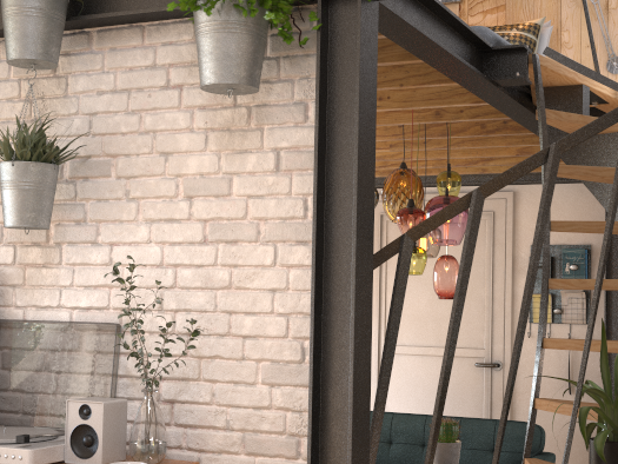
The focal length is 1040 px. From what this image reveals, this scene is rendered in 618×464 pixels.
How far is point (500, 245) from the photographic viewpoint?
7.65 meters

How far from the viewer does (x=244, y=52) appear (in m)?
2.98

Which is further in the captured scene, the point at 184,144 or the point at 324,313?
the point at 184,144

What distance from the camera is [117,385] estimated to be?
3.36 meters

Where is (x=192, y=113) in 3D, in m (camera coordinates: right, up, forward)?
(-0.37, 0.37, 3.31)

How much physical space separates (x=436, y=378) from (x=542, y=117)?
13.1ft

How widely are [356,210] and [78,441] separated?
1.08 meters

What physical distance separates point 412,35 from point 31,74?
4.28 feet

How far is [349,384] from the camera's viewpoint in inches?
117

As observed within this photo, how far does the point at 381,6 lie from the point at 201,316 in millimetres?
1094

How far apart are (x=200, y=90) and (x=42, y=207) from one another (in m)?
0.62

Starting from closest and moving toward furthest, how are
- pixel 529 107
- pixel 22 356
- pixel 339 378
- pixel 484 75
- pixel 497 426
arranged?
pixel 339 378
pixel 22 356
pixel 484 75
pixel 529 107
pixel 497 426

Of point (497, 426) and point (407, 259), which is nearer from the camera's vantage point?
point (407, 259)

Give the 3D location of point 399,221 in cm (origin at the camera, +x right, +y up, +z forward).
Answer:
(45, 5, 513)

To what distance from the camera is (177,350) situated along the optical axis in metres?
3.28

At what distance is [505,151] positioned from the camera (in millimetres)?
6380

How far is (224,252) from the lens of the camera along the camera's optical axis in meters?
3.22

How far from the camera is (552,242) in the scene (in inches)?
296

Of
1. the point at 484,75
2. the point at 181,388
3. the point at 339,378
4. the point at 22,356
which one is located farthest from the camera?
the point at 484,75

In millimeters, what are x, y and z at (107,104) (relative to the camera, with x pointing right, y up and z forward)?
(-659, 418, 3458)

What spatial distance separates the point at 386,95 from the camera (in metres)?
4.96

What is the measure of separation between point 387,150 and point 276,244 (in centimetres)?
325

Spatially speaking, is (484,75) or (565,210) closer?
(484,75)
